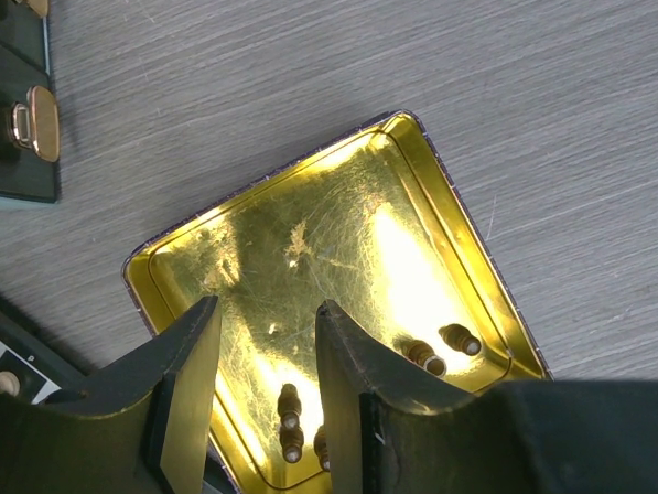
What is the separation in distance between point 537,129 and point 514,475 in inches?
11.93

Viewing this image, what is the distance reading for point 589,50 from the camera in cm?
30.5

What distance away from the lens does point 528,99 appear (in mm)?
302

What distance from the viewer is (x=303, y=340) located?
0.954 feet

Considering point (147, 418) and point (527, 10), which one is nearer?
point (147, 418)

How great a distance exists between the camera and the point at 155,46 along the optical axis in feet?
0.93

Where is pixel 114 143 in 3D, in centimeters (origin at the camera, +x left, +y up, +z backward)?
(13.3, 6.4, -28.2)

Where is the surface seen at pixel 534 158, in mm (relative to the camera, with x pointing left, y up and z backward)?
(-122, 54, -303)

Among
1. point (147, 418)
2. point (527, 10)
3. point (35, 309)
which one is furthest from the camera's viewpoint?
point (527, 10)

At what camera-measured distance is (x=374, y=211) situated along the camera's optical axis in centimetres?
29.3

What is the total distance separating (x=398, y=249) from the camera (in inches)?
11.62

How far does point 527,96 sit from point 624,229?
10.0cm

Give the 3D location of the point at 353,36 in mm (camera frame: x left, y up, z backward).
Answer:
(-14, 128, -293)

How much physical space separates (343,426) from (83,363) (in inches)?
9.96

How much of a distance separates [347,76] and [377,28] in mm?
34

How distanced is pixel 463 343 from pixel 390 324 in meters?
0.04

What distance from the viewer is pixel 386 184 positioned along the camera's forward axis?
29.3cm

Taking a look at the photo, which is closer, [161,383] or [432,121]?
[161,383]

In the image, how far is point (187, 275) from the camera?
0.28 m

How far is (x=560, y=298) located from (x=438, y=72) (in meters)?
0.16

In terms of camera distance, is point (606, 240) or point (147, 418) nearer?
point (147, 418)

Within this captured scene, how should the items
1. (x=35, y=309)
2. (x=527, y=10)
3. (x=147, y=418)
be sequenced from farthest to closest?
(x=527, y=10)
(x=35, y=309)
(x=147, y=418)

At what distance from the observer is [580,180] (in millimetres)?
305
